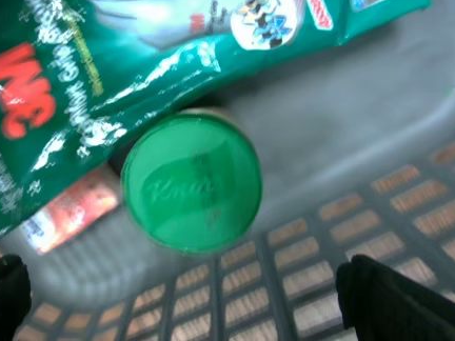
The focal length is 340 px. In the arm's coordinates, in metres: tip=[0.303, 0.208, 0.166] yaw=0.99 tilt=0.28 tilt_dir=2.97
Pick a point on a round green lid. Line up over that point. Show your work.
Round green lid: pixel (191, 172)
Going straight down, the gripper lands at: (202, 196)
Offset right in the picture ≈ -0.005 m
Offset up in the picture ≈ 0.011 m
Picture right, in the arm's axes = (cos(yaw), sin(yaw)) = (cos(0.99), sin(0.99)) = (0.549, 0.836)
Picture up, in the arm's axes = (-sin(yaw), cos(yaw)) = (-0.836, 0.549)
Move = offset right · picture right + offset up · picture up = -0.005 · (0.549, 0.836) + 0.011 · (-0.836, 0.549) = (-0.012, 0.002) m
New position = tip + move = (0.303, 0.208) + (-0.012, 0.002) = (0.291, 0.210) m
Distance to move = √((-0.012)² + 0.002²) = 0.012 m
Lined up already (within 0.02 m)? 0.012 < 0.02, so yes
